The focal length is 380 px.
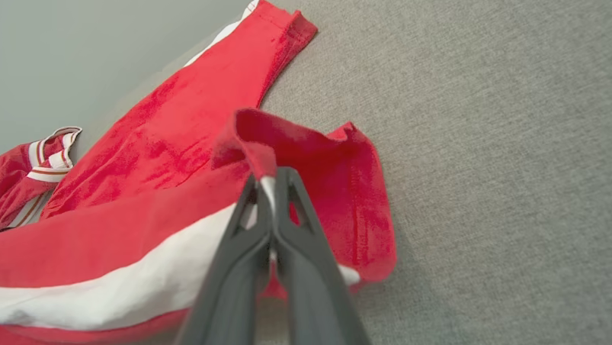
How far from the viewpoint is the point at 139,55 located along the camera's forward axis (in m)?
0.740

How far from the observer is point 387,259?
0.164 m

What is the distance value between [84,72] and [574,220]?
0.867 metres

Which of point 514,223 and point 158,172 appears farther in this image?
point 158,172

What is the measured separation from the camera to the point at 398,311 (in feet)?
0.562

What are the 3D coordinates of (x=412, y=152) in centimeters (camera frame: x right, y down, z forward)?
(5.4, -1.1, 20.0)

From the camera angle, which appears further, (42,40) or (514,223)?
(42,40)

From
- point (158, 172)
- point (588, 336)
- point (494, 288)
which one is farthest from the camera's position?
point (158, 172)

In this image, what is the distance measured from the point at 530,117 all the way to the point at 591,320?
0.085 m

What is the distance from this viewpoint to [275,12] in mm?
298

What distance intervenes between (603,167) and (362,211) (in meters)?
0.094

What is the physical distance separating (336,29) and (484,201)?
0.170m

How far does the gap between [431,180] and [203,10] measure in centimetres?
64.7

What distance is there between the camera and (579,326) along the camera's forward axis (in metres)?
0.141

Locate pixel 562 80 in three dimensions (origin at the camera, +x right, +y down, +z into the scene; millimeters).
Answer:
(116, -42, 181)

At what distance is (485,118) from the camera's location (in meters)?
0.190

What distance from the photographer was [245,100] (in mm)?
275

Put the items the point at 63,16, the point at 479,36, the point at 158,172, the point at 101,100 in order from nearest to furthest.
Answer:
the point at 479,36 → the point at 158,172 → the point at 63,16 → the point at 101,100

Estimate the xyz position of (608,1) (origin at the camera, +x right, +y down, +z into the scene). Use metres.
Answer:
(0.144, -0.082, 0.188)

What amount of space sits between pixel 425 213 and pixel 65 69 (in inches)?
32.86

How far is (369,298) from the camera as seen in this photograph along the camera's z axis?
179 mm

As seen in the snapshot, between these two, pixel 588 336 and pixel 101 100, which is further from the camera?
pixel 101 100

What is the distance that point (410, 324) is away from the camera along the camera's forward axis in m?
0.167
